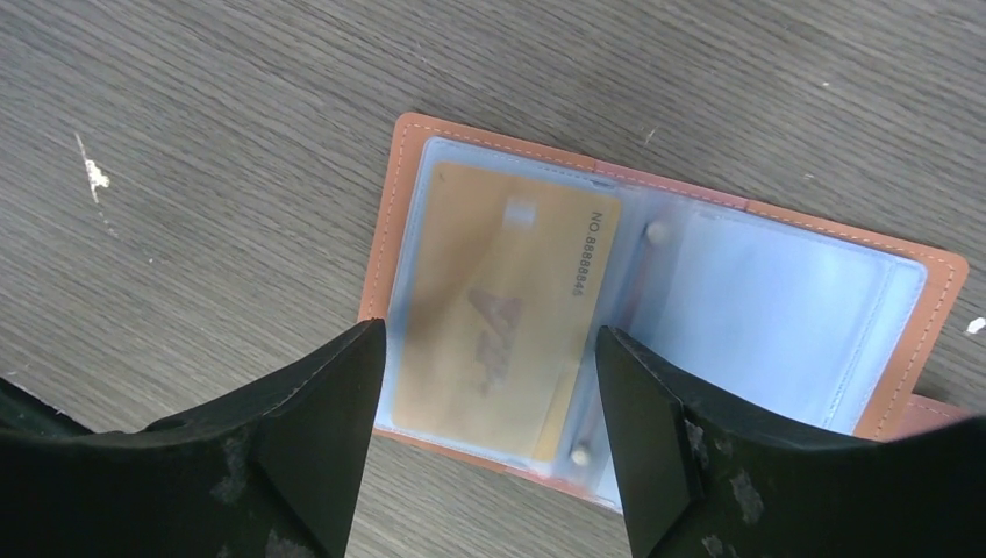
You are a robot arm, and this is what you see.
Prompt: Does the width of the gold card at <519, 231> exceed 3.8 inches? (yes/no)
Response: no

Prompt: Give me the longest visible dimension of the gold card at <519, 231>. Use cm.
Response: 8.7 centimeters or so.

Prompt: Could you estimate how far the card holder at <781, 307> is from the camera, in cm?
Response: 13.8 centimeters from the camera.

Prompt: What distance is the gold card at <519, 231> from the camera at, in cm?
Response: Approximately 14.8 centimeters.

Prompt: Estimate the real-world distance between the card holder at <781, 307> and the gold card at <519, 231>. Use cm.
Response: About 7.6 centimeters apart.

